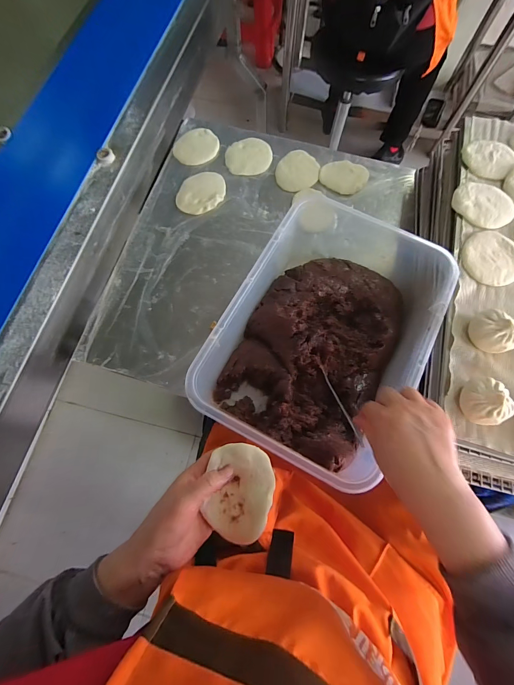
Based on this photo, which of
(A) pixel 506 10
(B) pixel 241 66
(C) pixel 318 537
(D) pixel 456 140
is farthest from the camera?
(A) pixel 506 10

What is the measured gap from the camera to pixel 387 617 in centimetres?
38.9

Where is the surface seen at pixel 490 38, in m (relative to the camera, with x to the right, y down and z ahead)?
(1.057, -1.372, 1.374)

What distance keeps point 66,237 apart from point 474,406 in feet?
2.290

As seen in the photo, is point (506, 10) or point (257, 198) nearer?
point (257, 198)

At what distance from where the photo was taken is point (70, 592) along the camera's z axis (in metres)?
0.297

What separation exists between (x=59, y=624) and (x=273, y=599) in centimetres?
19.7

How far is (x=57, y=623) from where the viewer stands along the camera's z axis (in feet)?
0.914

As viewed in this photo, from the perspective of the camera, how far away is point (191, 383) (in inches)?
15.70

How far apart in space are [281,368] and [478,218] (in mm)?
400

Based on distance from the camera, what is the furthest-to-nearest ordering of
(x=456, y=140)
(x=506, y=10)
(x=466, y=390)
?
(x=506, y=10), (x=456, y=140), (x=466, y=390)

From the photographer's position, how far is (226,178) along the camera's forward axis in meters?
0.651

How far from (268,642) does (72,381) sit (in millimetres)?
1355

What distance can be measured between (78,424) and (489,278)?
149.4 centimetres

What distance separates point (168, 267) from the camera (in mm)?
590

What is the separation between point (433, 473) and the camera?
28.8 cm

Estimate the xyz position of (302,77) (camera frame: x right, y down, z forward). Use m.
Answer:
(0.249, -1.440, 1.653)

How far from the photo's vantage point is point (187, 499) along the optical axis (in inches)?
11.79

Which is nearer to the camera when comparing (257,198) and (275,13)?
(257,198)

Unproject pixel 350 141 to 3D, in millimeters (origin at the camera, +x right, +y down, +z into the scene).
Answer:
(500, -1076, 1627)

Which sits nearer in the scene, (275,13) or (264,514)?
(264,514)

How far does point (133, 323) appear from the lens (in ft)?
1.814

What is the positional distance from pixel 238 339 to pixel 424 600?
0.472 m
